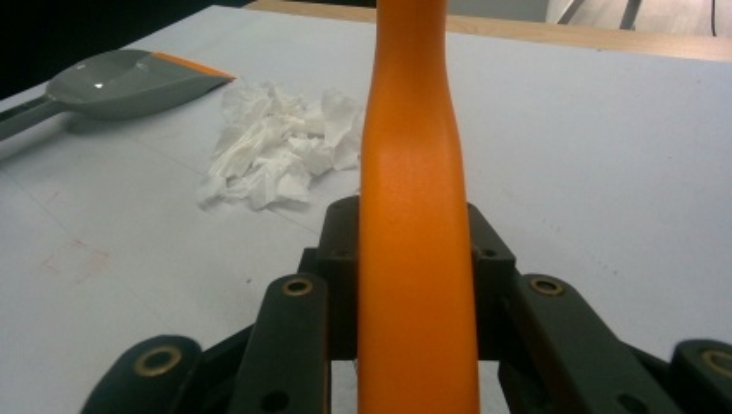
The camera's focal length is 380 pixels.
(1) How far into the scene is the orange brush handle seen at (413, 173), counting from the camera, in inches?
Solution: About 3.1 in
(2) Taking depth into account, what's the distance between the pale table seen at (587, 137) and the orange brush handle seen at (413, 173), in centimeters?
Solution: About 23.9 cm
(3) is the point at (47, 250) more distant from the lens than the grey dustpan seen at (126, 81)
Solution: No
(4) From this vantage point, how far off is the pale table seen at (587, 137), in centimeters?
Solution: About 26.3 cm
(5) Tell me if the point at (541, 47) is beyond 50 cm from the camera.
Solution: No
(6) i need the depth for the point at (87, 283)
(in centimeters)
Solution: About 23.1 cm
